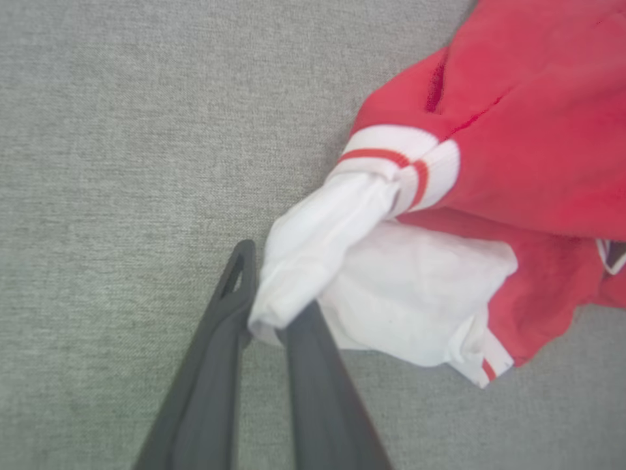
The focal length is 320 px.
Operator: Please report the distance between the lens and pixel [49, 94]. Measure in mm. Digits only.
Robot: 126
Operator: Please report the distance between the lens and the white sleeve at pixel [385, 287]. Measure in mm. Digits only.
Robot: 119
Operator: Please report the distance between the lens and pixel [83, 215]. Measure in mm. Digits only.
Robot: 118
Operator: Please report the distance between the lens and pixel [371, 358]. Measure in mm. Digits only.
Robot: 137
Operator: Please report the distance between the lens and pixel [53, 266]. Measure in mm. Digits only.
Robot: 112
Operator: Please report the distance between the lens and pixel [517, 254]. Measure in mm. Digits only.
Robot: 141
